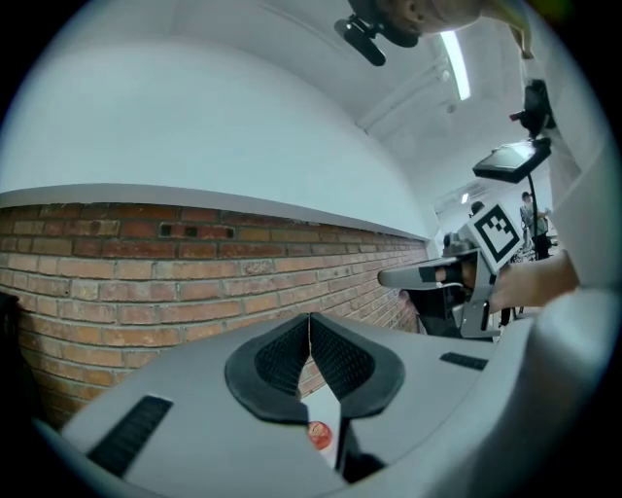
* **point x=395, y=344 z distance from camera:** 62 mm
* **point x=430, y=229 z distance from camera:** 2272 mm
* **point x=269, y=173 z distance from camera:** 426 mm
* **point x=260, y=192 z distance from camera:** 388 mm
